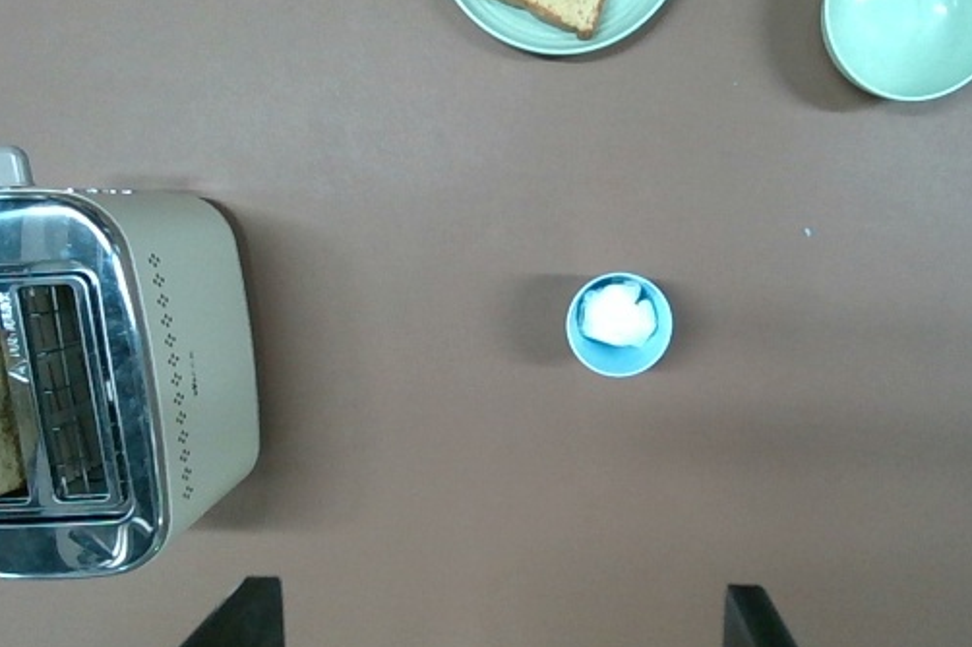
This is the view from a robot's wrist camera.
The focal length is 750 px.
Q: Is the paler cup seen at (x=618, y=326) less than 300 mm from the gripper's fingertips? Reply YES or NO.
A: NO
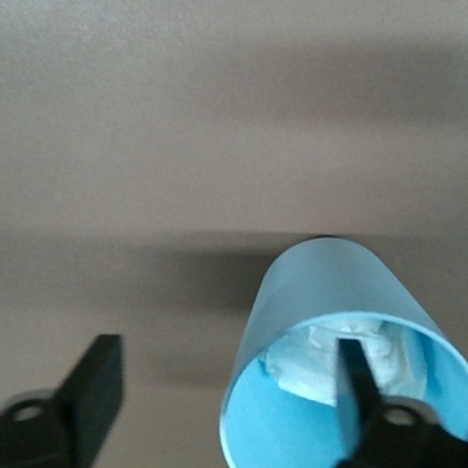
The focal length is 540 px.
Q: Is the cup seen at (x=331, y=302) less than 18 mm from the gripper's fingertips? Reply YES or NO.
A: NO
